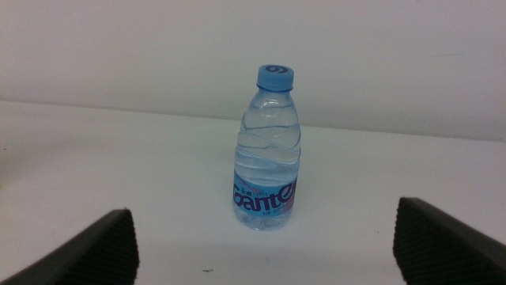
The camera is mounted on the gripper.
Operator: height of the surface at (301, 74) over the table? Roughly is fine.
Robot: Its height is 8 centimetres.
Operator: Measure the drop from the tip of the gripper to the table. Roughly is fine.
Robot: I'd estimate 18 centimetres.
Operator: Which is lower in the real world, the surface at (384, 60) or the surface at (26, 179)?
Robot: The surface at (26, 179) is lower.
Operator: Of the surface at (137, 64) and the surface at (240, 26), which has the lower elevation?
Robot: The surface at (137, 64) is lower.
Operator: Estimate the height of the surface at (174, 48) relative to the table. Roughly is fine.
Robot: Its height is 10 centimetres.
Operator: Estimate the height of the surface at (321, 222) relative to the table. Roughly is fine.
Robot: It's 0 centimetres up.
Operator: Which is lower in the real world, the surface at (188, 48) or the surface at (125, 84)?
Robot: It's the surface at (125, 84).
